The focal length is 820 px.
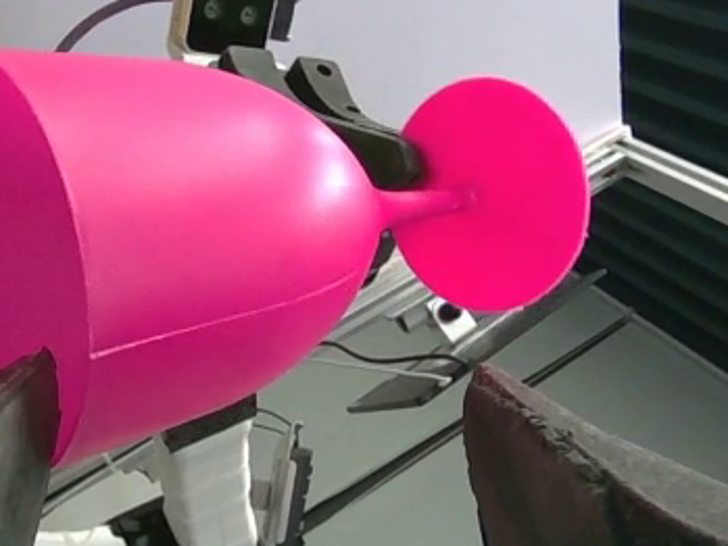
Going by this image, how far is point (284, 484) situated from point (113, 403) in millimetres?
668

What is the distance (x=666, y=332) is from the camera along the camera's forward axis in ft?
10.35

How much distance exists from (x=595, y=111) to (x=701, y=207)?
0.16m

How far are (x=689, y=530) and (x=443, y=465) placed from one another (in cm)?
284.4

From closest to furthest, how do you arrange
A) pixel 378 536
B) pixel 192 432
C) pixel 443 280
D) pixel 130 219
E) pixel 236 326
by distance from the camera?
pixel 130 219 → pixel 236 326 → pixel 443 280 → pixel 192 432 → pixel 378 536

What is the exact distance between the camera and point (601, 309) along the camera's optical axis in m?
3.30

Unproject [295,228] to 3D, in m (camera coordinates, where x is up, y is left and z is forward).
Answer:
(0.010, 0.016, 0.183)

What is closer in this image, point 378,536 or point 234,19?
point 234,19

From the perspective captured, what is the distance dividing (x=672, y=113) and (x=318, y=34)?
211.7cm

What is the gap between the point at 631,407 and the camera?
9.545ft

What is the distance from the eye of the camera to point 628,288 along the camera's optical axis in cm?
325.9

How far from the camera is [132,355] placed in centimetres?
15.7

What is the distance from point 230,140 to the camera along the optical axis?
178 millimetres

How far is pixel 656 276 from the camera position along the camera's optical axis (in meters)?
3.09

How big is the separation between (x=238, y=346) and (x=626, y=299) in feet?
10.77

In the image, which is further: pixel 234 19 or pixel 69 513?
pixel 69 513

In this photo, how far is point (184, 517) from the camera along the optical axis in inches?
21.06

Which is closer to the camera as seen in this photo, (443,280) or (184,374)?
(184,374)

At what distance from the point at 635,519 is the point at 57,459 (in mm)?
120

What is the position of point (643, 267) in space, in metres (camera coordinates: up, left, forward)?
(0.019, -1.015, 3.135)

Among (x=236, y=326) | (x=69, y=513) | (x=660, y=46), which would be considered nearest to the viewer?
(x=236, y=326)

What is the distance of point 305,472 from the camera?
2.667ft

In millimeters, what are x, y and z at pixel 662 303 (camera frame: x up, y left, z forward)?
(-111, -1073, 3111)
